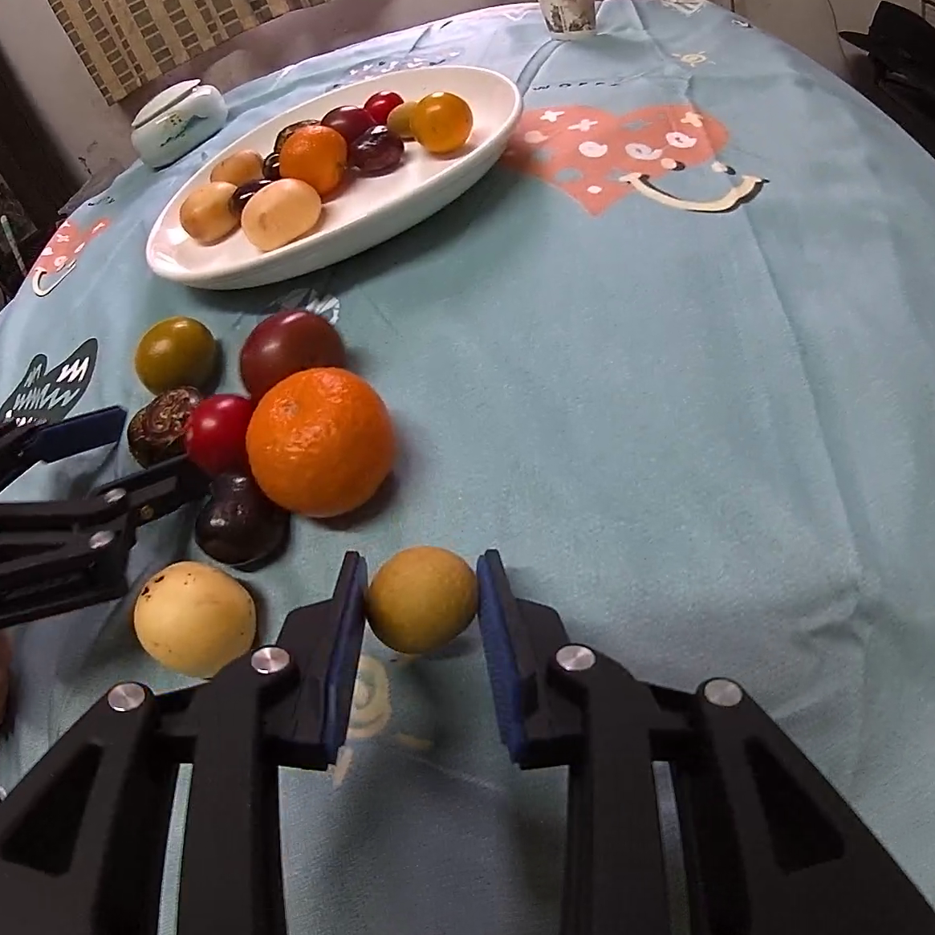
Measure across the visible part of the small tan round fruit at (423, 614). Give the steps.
Real size ~ 2.6 cm
Edges: (415, 546), (428, 654)
Size in pixels = sqrt((428 - 415)**2 + (654 - 546)**2) = 109 px
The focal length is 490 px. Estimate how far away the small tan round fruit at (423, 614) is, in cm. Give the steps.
Distance from the camera = focal length * real size / size in pixels = 490 * 2.6 / 109 = 11.7 cm
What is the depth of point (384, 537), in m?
0.150
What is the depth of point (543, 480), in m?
0.143
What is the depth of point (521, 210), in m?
0.218
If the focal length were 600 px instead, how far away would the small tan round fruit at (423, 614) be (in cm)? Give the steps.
Distance from the camera = focal length * real size / size in pixels = 600 * 2.6 / 109 = 14.3 cm
